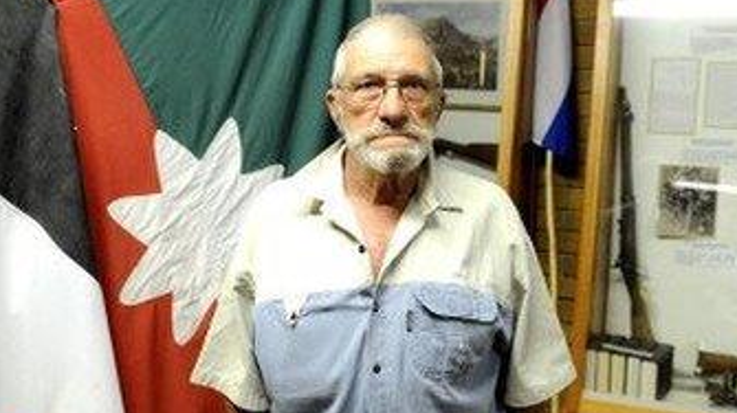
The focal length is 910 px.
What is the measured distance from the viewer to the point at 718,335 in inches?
106

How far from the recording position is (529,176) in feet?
10.9

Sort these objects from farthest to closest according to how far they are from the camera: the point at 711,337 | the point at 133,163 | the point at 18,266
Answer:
1. the point at 711,337
2. the point at 133,163
3. the point at 18,266

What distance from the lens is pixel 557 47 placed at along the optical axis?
120 inches

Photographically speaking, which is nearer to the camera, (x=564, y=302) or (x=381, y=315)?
(x=381, y=315)

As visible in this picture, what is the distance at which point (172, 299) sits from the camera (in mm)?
1944

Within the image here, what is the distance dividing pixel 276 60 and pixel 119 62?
43 centimetres

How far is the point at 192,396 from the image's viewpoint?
1975 millimetres

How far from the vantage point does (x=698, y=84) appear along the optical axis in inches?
106

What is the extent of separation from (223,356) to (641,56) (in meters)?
1.63

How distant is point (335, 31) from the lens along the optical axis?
88.2 inches

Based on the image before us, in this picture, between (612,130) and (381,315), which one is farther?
(612,130)

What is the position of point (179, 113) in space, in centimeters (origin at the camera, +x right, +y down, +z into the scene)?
(-41, -20, 198)

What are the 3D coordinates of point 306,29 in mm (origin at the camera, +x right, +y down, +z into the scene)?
(-150, -429, 2208)

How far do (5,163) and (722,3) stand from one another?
205 cm

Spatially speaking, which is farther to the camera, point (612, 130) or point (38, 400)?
point (612, 130)

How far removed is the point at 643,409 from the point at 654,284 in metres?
0.39

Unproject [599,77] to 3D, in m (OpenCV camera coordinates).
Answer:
(0.67, -0.37, 2.64)

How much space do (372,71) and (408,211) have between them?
0.28 meters

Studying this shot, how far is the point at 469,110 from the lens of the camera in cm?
310

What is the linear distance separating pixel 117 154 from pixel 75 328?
0.38 metres

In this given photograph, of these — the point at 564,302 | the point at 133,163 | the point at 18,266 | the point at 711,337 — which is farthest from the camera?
the point at 564,302

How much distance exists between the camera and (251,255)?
1.82 m
